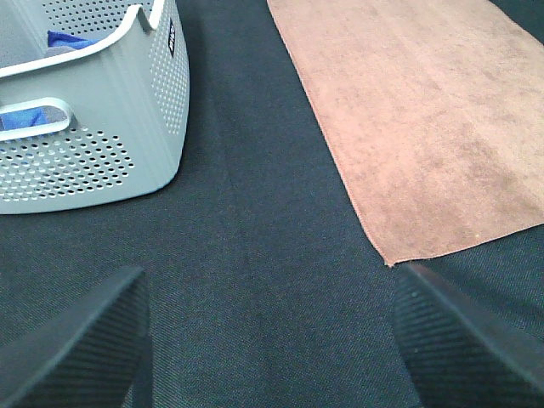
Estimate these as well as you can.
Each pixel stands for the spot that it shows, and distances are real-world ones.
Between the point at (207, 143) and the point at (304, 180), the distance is 13.2 cm.
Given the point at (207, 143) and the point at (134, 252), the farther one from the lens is the point at (207, 143).
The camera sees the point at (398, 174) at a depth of 45.9 cm.
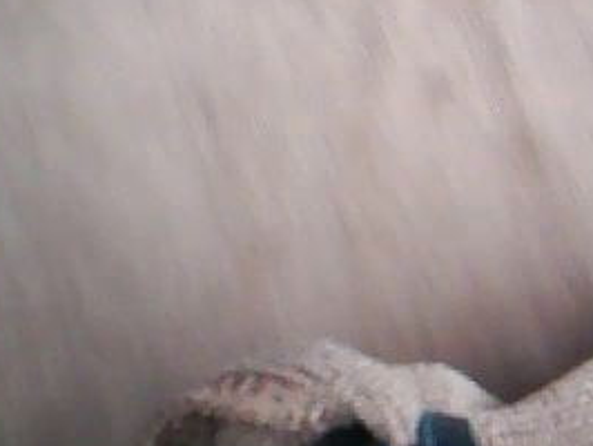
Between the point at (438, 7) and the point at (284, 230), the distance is 8.4 cm.
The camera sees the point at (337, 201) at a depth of 26.1 cm.
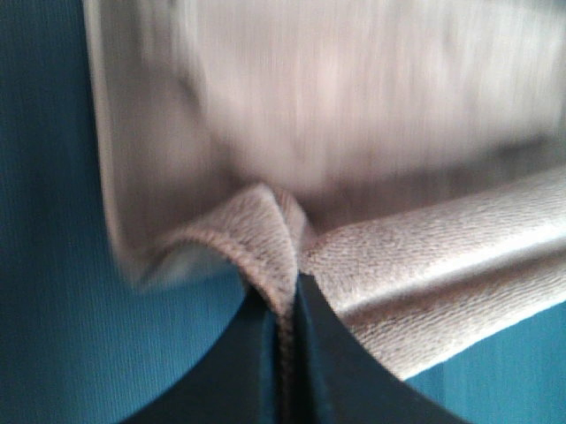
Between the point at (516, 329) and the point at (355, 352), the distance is 26.2 cm.
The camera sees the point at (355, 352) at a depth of 8.0 cm.
